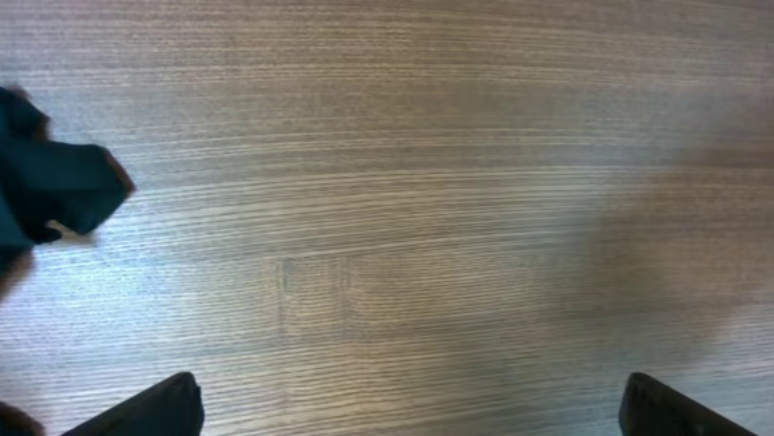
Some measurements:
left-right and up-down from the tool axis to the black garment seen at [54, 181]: Left: 176 mm, up: 6 mm
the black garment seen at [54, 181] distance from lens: 210 mm
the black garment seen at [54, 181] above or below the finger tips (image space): Above
